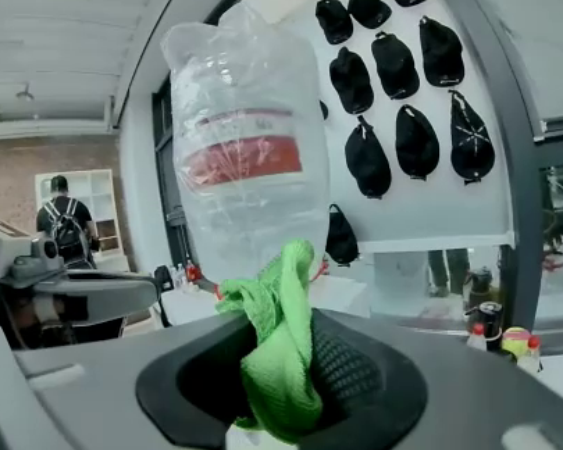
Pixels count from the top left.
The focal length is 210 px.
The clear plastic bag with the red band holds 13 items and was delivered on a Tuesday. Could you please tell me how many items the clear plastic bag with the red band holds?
The clear plastic bag with the red band holds 13 items.
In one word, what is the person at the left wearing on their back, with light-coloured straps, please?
Backpack
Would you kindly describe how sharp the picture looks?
The picture looks rather soft, with little fine detail in the background.
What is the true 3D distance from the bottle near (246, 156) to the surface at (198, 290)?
about 1.712 metres
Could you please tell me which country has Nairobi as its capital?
Nairobi is the capital of Kenya.
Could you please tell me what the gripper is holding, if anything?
The gripper is holding a crumpled green cloth.
